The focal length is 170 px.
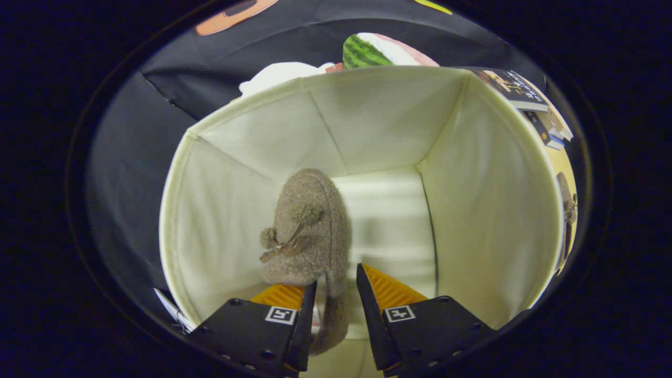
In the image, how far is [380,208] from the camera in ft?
0.618

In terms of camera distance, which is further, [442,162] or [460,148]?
[442,162]

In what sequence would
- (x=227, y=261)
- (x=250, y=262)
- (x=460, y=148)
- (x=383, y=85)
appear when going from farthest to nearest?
(x=250, y=262) > (x=227, y=261) > (x=460, y=148) > (x=383, y=85)

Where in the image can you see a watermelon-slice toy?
[367,50]

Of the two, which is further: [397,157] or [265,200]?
[265,200]

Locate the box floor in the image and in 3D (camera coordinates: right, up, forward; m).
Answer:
(394, 220), at (0.060, -0.037, 0.180)

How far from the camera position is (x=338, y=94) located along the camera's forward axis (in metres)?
0.080

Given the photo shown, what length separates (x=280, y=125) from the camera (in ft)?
0.336

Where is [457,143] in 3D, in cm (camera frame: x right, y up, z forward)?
(8.9, 4.2, 10.1)

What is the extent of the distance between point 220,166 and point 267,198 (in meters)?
0.084

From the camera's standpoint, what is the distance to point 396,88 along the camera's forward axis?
74mm

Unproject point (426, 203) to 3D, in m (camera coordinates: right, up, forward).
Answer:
(0.099, -0.016, 0.178)

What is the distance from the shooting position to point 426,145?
14.1 cm

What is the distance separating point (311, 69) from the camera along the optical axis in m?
0.207

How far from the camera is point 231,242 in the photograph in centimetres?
13.3

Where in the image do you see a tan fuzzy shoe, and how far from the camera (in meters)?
[309,226], 0.126 meters

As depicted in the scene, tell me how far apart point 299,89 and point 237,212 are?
0.144 meters

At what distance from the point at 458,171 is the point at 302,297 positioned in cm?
15.2

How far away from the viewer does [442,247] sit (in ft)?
0.469

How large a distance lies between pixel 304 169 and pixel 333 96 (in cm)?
10.0

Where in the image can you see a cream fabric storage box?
(489,209)
